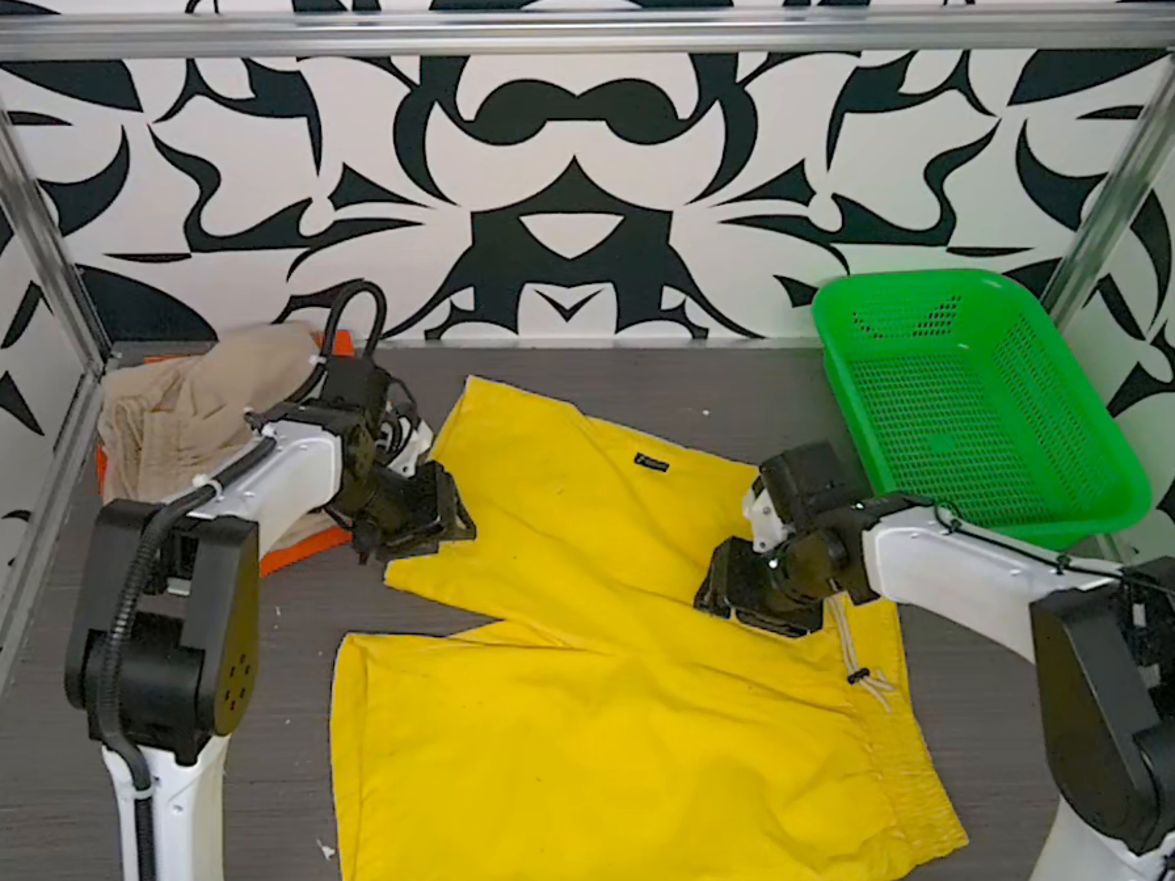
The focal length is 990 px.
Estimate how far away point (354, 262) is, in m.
1.187
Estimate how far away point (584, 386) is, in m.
1.221
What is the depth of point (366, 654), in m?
0.942
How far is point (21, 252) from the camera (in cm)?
112.8
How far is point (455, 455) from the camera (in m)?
1.137
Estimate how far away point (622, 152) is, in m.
1.092
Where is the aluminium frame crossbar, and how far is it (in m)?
(374, 30), 0.964 m
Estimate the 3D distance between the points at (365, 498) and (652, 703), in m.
0.325
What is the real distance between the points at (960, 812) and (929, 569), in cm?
31.4
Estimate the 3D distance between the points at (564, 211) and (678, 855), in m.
0.691
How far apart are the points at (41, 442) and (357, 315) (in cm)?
40.6
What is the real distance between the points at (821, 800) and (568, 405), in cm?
51.1
